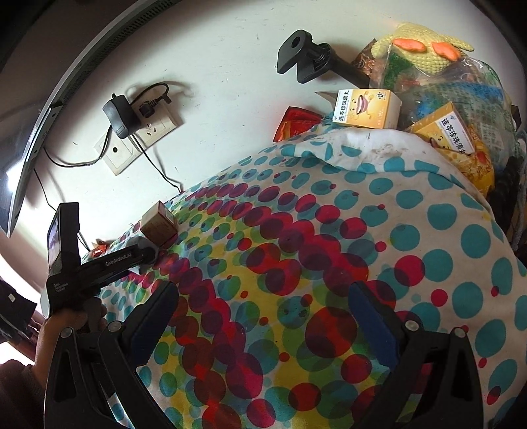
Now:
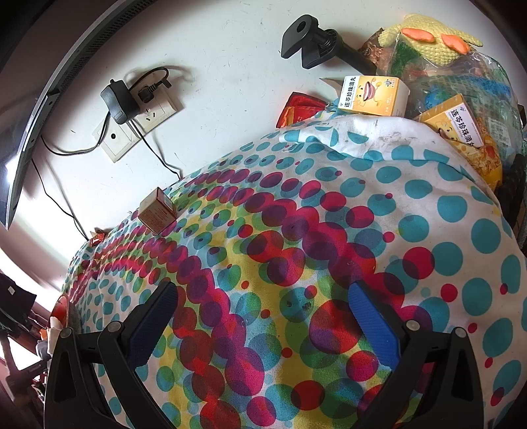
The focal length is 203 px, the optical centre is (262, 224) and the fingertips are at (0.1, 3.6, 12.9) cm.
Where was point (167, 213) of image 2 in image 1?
[169, 226]
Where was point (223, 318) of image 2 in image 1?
[224, 326]
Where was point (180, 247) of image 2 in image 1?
[181, 259]
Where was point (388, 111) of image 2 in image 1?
[380, 124]
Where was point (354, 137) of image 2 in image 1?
[348, 150]
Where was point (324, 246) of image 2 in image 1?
[319, 257]
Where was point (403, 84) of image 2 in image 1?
[395, 96]
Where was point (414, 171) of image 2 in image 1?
[405, 182]
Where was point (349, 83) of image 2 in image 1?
[343, 97]
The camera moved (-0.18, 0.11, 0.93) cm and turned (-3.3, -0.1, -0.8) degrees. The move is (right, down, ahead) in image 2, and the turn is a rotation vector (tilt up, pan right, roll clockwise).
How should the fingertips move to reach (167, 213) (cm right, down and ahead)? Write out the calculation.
Match in image 1: (169, 226)
Lens distortion: small
With the camera's turn undone = (169, 226) rotated by (3.3, 0.1, 0.8) degrees = (169, 213)
Shift in x = 169 - 167 = 2 px, too small to triangulate
Depth by eye ~ 26.9 cm
Right of the camera ~ -13.6 cm
Down from the camera ~ -1.5 cm
From the fingertips = (right, down, depth) - fingertips = (-13.6, -1.5, 26.9) - (0.1, 3.6, 12.9) = (-13.7, -5.1, 14.0) cm
Would the fingertips close on that exact spot? no
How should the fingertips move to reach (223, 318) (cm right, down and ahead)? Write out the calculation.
Match in image 1: (224, 326)
Lens distortion: too large to triangulate
Depth by eye ~ 14.1 cm
Right of the camera ~ -3.0 cm
Down from the camera ~ 7.2 cm
From the fingertips = (right, down, depth) - fingertips = (-3.0, 7.2, 14.1) - (0.1, 3.6, 12.9) = (-3.1, 3.6, 1.2) cm
Would the fingertips close on that exact spot? no
